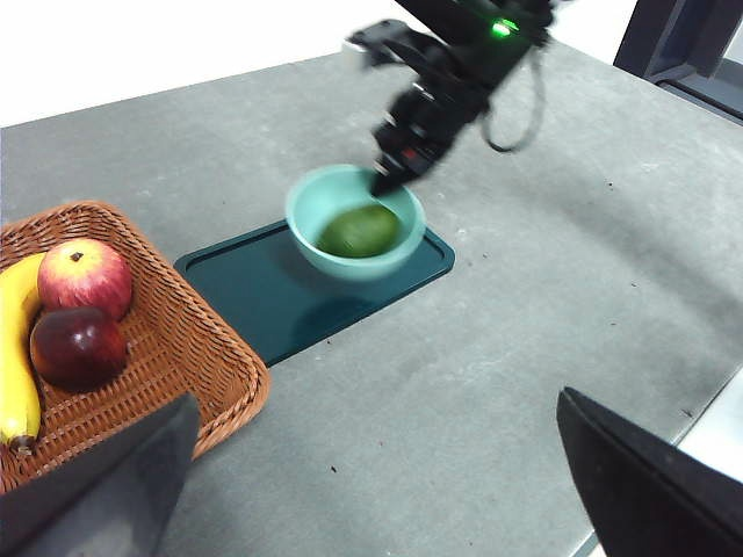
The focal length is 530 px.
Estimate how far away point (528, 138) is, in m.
0.77
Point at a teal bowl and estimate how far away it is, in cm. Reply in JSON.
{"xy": [348, 258], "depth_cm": 49.6}
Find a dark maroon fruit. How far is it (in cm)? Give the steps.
Position in the image: (77, 347)
Endpoints: (78, 308), (78, 391)
Size in pixels = 391 - 308 = 83 px
Real size ≈ 6.4 cm
Depth = focal length * real size / size in pixels = 530 * 6.4 / 83 = 40.9 cm
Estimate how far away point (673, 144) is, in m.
0.82
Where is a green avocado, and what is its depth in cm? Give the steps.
Position in the image: (359, 231)
Endpoints: (322, 231), (399, 231)
Size in pixels = 399 - 322 = 77 px
Real size ≈ 7.5 cm
Depth = focal length * real size / size in pixels = 530 * 7.5 / 77 = 51.6 cm
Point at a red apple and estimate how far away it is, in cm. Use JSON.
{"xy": [84, 276], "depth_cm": 41.6}
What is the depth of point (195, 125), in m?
0.72
